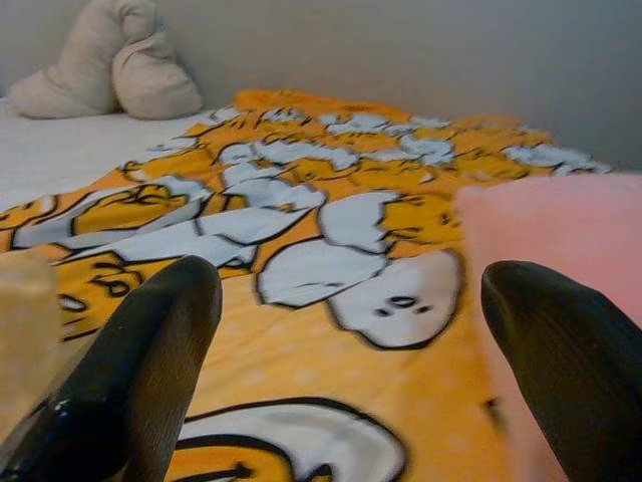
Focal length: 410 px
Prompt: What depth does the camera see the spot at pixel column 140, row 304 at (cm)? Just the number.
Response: 7.2

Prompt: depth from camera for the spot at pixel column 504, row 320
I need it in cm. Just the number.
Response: 9.4

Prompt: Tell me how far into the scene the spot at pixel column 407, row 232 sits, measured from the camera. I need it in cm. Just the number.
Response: 44.9

